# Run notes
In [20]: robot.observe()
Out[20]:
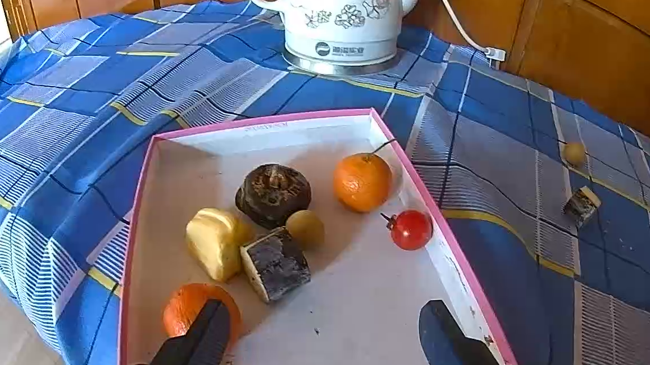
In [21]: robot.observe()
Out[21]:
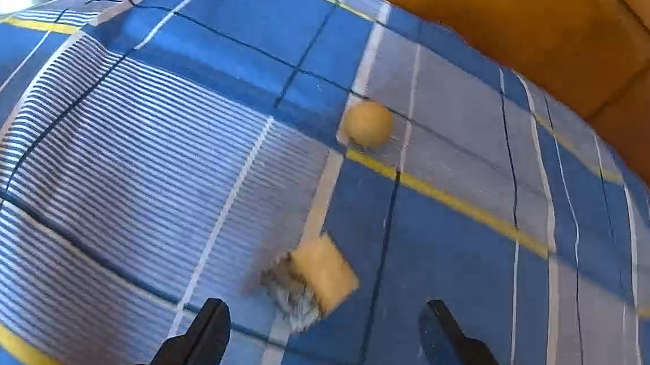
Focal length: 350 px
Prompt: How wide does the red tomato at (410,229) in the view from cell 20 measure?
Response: About 2.8cm.

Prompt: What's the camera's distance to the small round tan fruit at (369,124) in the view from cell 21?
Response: Approximately 18.3cm.

